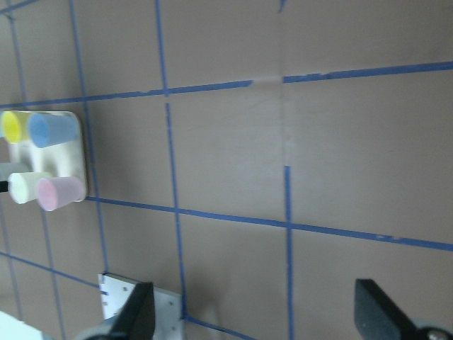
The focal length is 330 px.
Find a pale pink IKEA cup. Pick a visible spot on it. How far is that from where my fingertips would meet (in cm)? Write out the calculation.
Where the fingertips would meet: pixel (252, 288), depth ≈ 16.0 cm
Pale pink IKEA cup: pixel (57, 191), depth ≈ 74.0 cm
Ahead = object depth - fingertip depth = 74.0 - 16.0 = 58.0 cm
Right of the fingertips ≈ -39.5 cm
Down from the fingertips ≈ -0.9 cm
Total distance = √(ahead² + right² + down²) = √(58.0² + (-39.5)² + (-0.9)²) = 70.2 cm
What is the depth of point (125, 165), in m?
0.727
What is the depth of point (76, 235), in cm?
86.6
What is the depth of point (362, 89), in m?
0.464
